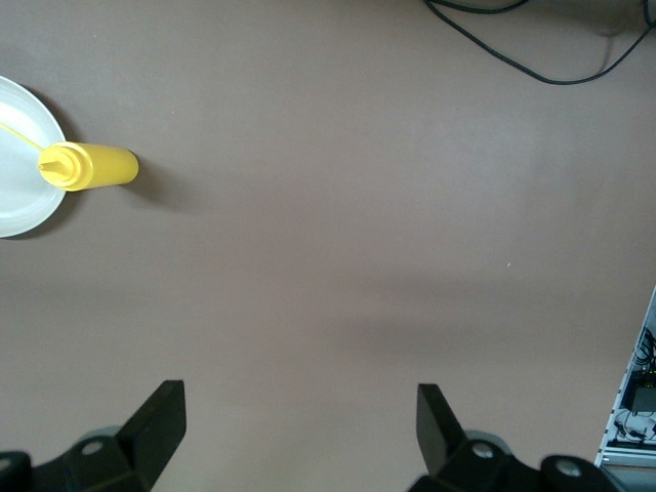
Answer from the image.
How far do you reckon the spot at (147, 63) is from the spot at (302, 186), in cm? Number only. 24.9
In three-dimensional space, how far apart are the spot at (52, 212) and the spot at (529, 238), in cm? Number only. 67.8
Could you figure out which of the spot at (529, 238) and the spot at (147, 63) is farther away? spot at (529, 238)
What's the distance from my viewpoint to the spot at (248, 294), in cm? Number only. 57.0
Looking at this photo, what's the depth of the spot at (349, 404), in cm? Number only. 62.5
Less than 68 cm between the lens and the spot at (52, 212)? yes
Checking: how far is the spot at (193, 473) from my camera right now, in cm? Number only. 61.7
